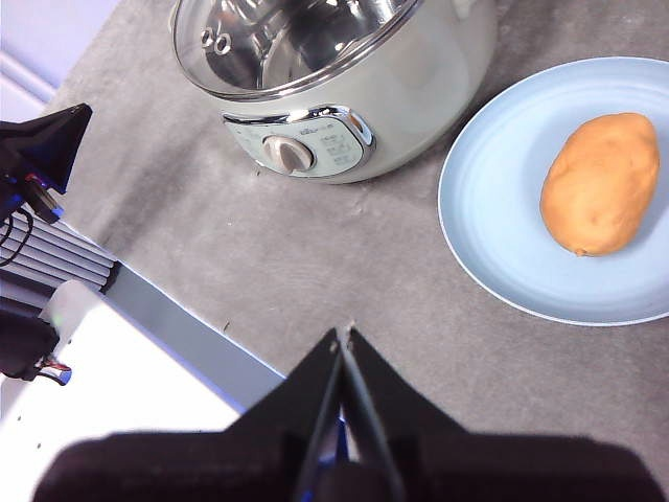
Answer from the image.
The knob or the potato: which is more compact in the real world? knob
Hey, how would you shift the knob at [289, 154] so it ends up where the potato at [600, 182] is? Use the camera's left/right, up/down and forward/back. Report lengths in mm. 192 right / 32 down / 75 back
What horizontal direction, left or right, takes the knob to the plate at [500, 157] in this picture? right
